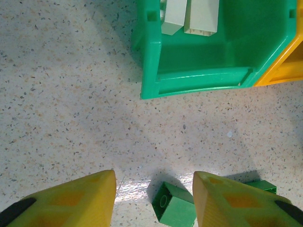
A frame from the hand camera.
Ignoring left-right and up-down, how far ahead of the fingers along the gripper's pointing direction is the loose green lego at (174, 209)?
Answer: 0.057 m
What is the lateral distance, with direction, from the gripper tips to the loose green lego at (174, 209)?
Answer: 0.021 m right
